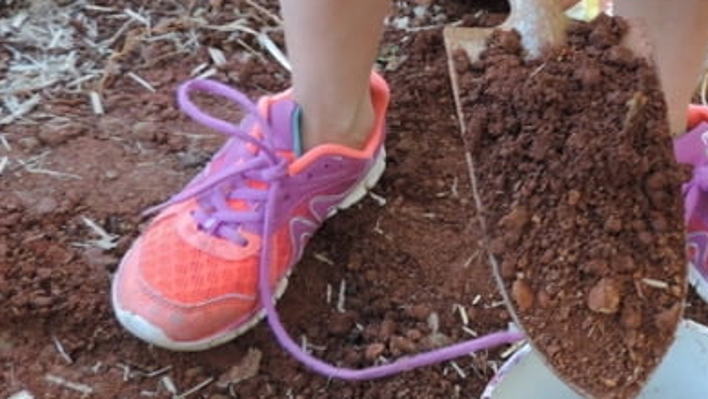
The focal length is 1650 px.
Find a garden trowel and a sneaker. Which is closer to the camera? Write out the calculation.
Garden trowel: at (565, 150), depth ≈ 57.9 cm
Sneaker: at (239, 221), depth ≈ 80.0 cm
Compare the depths: 57.9 < 80.0
Answer: garden trowel
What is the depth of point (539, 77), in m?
0.582
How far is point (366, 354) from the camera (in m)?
0.799
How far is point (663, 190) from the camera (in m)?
0.585
